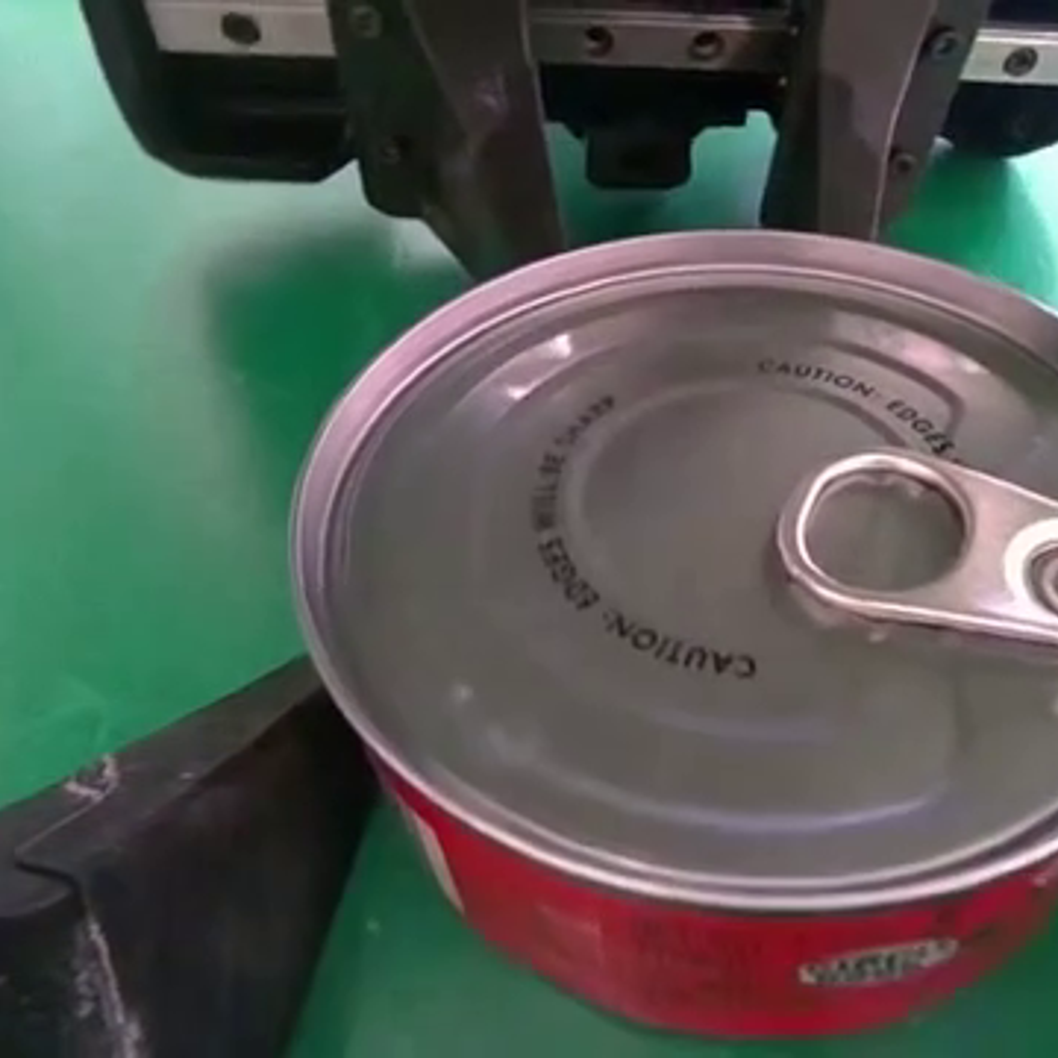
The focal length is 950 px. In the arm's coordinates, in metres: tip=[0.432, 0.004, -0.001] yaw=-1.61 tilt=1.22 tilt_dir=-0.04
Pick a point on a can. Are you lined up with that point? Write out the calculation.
Can: at (759, 615)
Spot straight below the gripper: (763, 693)
Offset right in the image ≈ -0.002 m
Offset up in the image ≈ -0.006 m (measured in the arm's xy plane; from this camera angle, the point appears above the landing spot)
Image right, in the arm's axes = (cos(yaw), sin(yaw)) = (cos(-1.61), sin(-1.61)) = (-0.039, -0.999)
Image up, in the arm's axes = (-sin(yaw), cos(yaw)) = (0.999, -0.039)
Move = offset right × image right + offset up × image up = -0.002 × (-0.039, -0.999) + (-0.006) × (0.999, -0.039) = (-0.006, 0.002) m
Target = tip + move = (0.432, 0.004) + (-0.006, 0.002) = (0.426, 0.006) m
Distance to move = √((-0.006)² + 0.002²) = 0.006 m
Lined up (within 0.02 m)? 0.006 < 0.02, so yes
